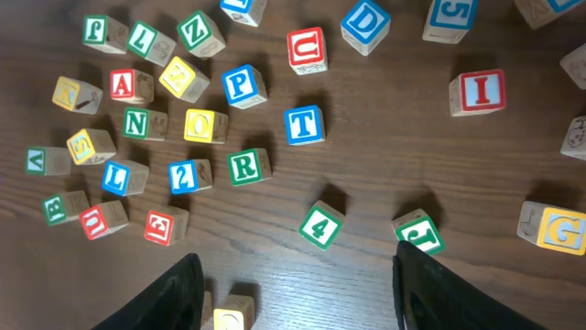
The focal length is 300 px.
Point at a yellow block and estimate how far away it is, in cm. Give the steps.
Location: (562, 228)
Endpoints: (560, 251), (567, 211)
Apparent size = √((567 - 560)² + (251 - 211)²) = 41 px
Actual size ≈ 3.0 cm
Depth = focal length × actual size / apparent size = 300 × 3.0 / 41 = 22.0 cm
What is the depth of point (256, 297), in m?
0.304
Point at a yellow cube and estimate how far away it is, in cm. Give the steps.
Location: (206, 123)
Endpoints: (185, 124), (226, 128)
Apparent size = √((226 - 185)² + (128 - 124)²) = 41 px
Actual size ≈ 4.0 cm
Depth = focal length × actual size / apparent size = 300 × 4.0 / 41 = 29.3 cm
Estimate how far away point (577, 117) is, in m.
0.231
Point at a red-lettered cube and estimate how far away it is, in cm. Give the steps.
Location: (477, 88)
Endpoints: (475, 71), (479, 114)
Apparent size = √((479 - 475)² + (114 - 71)²) = 43 px
Actual size ≈ 3.3 cm
Depth = focal length × actual size / apparent size = 300 × 3.3 / 43 = 23.0 cm
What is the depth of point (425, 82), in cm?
26.1
